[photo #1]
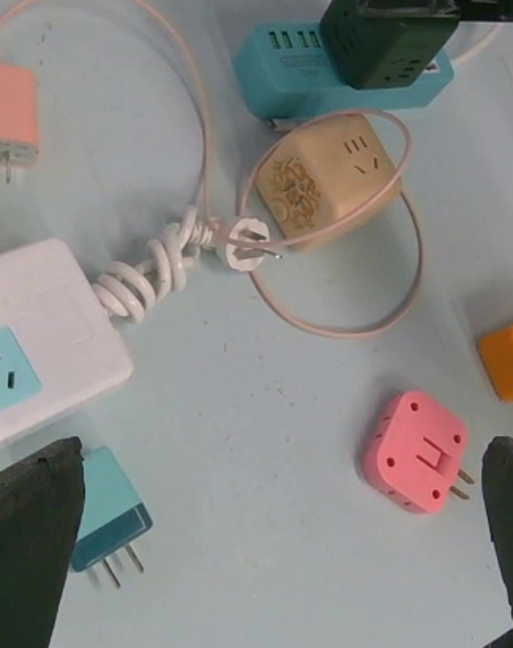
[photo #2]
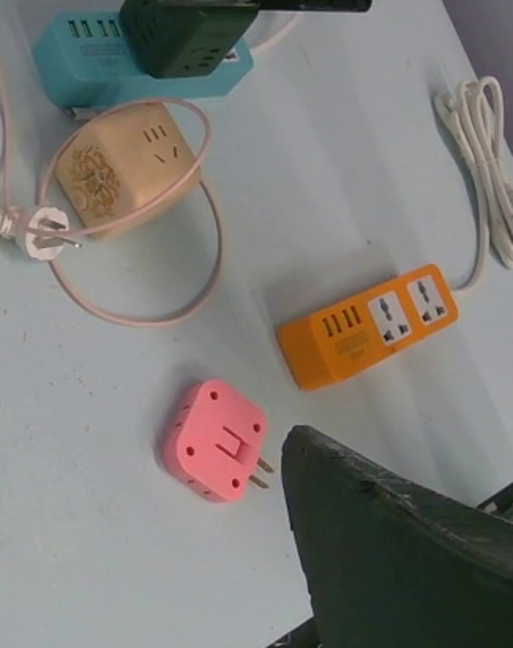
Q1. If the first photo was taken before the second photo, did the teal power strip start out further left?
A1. no

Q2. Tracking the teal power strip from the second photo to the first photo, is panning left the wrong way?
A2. yes

